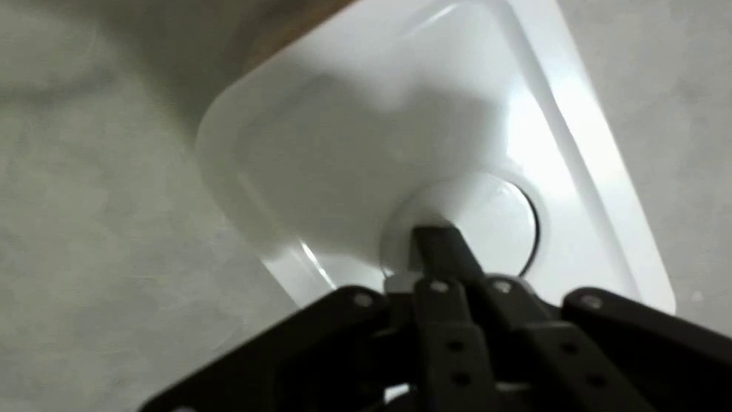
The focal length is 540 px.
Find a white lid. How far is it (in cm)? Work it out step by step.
Position in the image: (427, 95)
Edges: (259, 252), (601, 112)
Span in the image = sqrt((601 - 259)**2 + (252 - 112)**2) = 370 px
Actual span ~ 10.8 cm
Depth = focal length * actual span / span in the image = 540 * 10.8 / 370 = 15.8 cm
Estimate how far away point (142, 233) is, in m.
0.347
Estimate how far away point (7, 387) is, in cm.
39.3
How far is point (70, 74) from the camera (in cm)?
30.0
